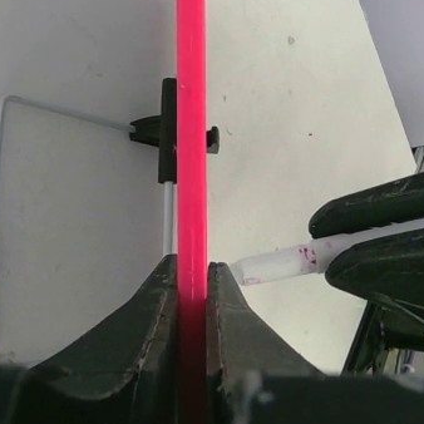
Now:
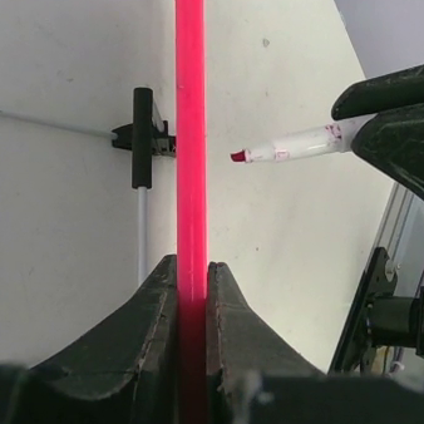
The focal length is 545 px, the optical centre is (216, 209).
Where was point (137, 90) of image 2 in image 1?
[165, 81]
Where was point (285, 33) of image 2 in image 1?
[309, 30]
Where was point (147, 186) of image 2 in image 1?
[172, 184]
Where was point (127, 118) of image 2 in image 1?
[152, 110]
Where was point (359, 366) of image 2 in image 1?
[371, 368]
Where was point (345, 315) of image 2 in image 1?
[360, 316]
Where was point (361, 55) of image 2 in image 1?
[384, 56]
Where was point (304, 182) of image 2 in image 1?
[323, 182]
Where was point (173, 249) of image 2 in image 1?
hidden
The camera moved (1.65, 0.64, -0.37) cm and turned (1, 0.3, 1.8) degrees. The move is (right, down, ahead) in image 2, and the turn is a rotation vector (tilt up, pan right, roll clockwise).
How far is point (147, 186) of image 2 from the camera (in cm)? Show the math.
Match in image 1: (172, 184)
Lens distortion: small
With the camera's turn undone = (172, 184) rotated by (-1, -0.3, -1.8) degrees = (169, 195)
Disparity in x = 169 - 147 = 22 px
Pixels from centre = 169 - 216 = -47 px
Depth = (focal length * move right - pixels from centre * move ahead) / disparity = (545 * 1.65 - (-47) * (-0.37)) / 22 = (899.25 - 17.39) / 22 = 881.86 / 22 = 40.1 cm
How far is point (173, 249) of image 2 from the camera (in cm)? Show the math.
Match in image 1: hidden, so can't triangulate
Depth ≈ 42.9 cm
